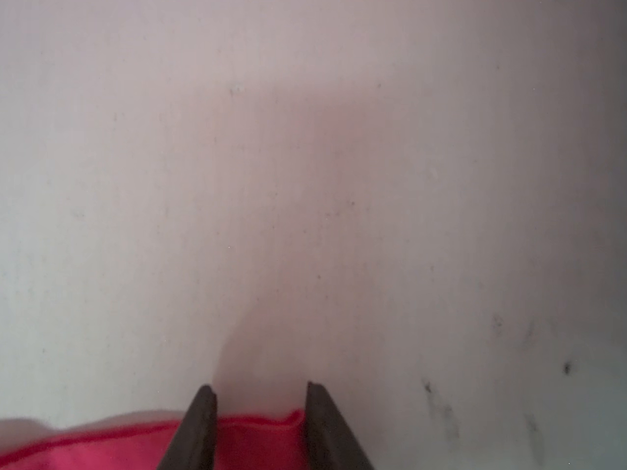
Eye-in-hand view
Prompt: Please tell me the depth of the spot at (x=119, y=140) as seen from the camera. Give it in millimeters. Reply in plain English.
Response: The spot at (x=119, y=140) appears at a camera distance of 96 mm.

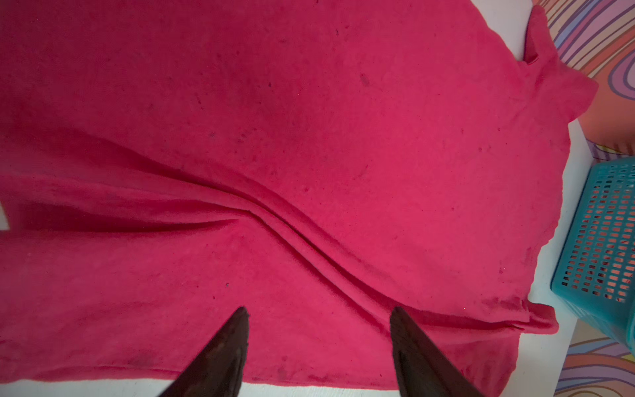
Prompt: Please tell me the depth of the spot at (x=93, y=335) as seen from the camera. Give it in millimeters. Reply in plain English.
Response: The spot at (x=93, y=335) appears at a camera distance of 135 mm.

